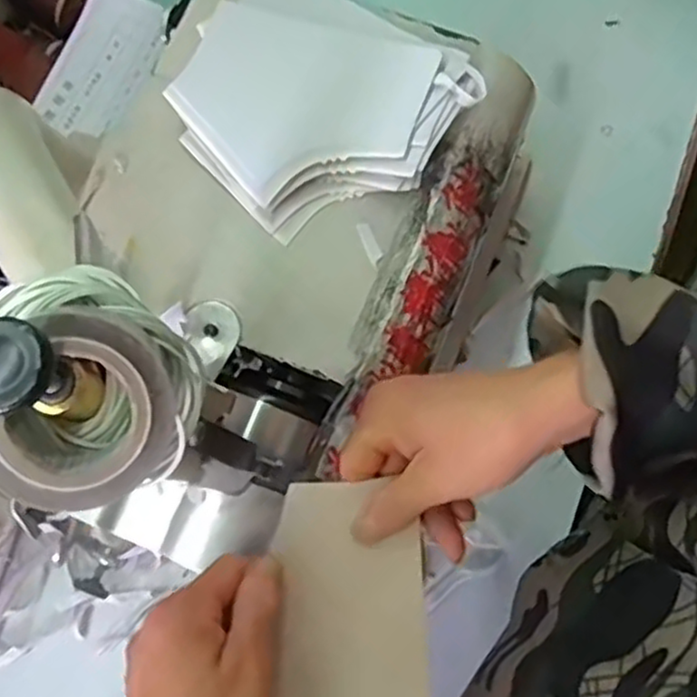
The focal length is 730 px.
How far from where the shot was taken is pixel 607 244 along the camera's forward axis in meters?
0.548

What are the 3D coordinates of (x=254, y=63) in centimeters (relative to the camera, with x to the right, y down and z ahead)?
(-5.4, -16.3, 41.3)

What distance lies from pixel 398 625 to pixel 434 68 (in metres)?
0.298

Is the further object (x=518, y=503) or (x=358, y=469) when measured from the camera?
(x=518, y=503)

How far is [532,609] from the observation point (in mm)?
416

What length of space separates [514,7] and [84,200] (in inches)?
14.92

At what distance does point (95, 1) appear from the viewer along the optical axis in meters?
0.525

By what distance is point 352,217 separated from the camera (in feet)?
1.350

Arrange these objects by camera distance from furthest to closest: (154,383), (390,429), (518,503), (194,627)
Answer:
(518,503)
(390,429)
(194,627)
(154,383)

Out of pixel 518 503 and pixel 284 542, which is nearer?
pixel 284 542

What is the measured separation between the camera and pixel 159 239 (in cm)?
41.0

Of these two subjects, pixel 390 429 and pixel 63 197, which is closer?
pixel 63 197

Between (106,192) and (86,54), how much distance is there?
0.560 feet

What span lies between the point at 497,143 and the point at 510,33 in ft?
0.679

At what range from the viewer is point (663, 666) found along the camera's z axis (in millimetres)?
314

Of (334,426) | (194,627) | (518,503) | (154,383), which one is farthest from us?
(518,503)

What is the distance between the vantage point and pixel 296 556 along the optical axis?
0.359 metres

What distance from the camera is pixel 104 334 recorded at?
19.3 cm

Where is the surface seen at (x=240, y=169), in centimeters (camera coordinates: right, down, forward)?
(-6.0, -9.9, 40.1)

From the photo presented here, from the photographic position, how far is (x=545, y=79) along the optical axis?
22.91 inches

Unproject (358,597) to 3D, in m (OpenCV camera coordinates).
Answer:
(0.005, 0.123, 0.359)

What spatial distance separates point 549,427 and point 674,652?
110mm

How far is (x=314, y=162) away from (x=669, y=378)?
0.214m
